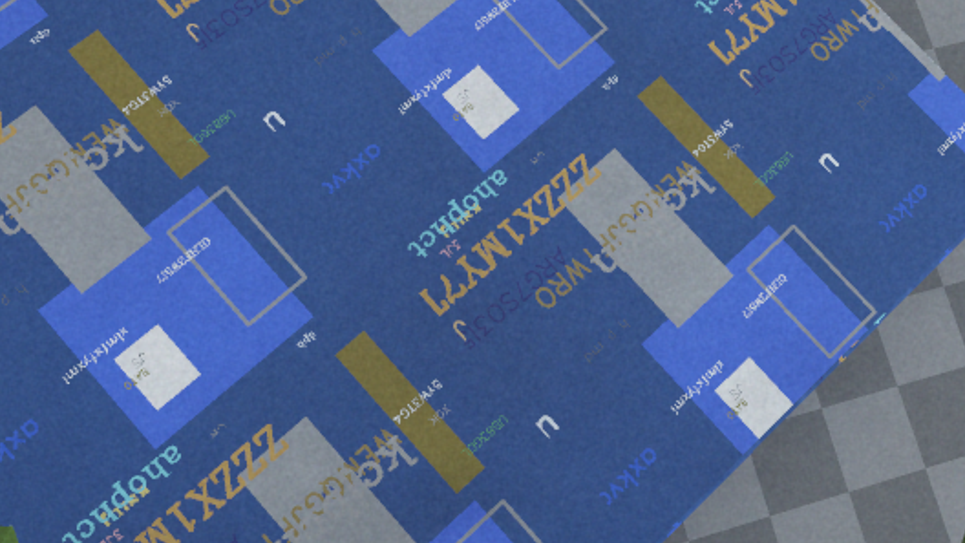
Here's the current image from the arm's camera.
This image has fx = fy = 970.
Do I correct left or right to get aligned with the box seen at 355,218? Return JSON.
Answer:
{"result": "left"}
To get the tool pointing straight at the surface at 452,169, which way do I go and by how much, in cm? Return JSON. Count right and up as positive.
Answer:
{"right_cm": -0.7, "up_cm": 2.1}
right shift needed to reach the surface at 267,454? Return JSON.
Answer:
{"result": false}
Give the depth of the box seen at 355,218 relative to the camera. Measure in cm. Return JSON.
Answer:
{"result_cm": 13.7}
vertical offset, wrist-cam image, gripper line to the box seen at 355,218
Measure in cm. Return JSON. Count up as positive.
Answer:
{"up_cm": 1.6}
